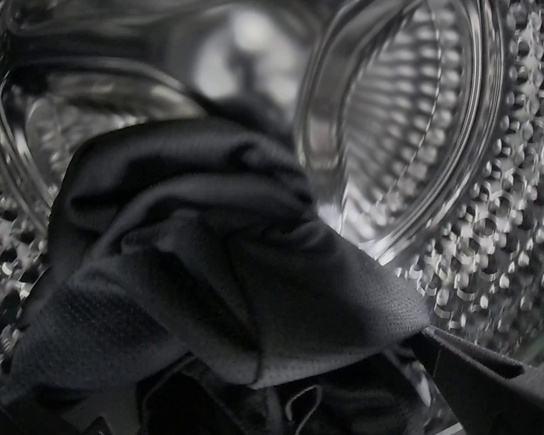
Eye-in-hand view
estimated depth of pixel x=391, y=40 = 134 mm
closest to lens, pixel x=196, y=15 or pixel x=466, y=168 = Pixel x=196, y=15
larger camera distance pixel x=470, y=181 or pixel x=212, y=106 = Pixel x=470, y=181
